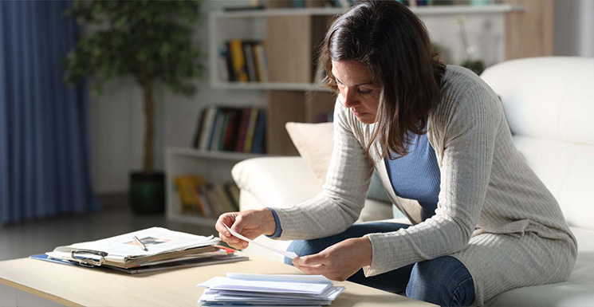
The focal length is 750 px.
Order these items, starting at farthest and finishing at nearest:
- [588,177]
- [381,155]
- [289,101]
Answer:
[289,101]
[588,177]
[381,155]

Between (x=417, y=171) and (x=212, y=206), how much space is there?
2.77 meters

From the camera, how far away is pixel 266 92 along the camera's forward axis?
170 inches

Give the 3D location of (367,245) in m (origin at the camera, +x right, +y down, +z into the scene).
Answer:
(0.13, 0.17, 1.38)

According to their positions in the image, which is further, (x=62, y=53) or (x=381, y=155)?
(x=62, y=53)

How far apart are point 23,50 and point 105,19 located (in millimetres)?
675

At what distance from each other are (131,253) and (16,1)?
10.1 ft

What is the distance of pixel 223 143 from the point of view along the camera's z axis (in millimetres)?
4281

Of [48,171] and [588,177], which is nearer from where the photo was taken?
[588,177]

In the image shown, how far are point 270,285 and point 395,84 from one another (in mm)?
425

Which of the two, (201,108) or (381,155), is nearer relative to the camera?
(381,155)

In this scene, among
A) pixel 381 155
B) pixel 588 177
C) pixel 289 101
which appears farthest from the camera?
pixel 289 101

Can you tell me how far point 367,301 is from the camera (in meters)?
1.32

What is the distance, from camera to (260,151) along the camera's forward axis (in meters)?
4.17

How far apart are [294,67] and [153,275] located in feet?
8.47

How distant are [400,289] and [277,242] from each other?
1.72ft

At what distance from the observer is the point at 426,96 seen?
143 cm

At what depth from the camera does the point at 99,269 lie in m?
1.53

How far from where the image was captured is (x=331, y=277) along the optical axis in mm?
1351

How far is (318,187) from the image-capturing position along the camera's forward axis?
2328 millimetres

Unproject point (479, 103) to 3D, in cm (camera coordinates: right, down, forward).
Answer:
(35, -10, 144)

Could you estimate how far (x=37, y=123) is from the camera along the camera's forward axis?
14.1 ft

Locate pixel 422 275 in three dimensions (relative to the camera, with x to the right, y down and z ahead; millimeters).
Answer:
(238, 230, 1419)
